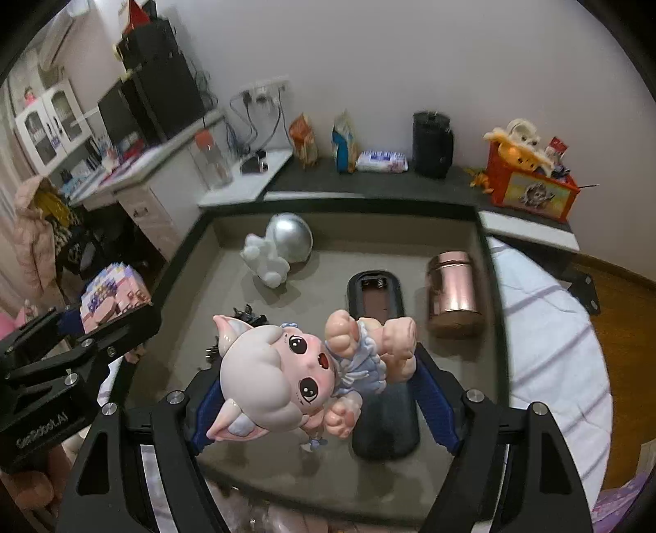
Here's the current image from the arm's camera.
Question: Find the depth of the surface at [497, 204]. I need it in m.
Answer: Somewhere near 0.679 meters.

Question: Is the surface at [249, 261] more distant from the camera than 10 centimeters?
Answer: Yes

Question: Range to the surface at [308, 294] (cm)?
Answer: Estimated at 22.8 centimeters.

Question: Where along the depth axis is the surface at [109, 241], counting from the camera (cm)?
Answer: I'd estimate 111.1 centimeters.

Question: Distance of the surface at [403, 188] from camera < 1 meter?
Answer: Yes

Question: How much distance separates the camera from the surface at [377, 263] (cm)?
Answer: Maybe 23.3 centimeters.

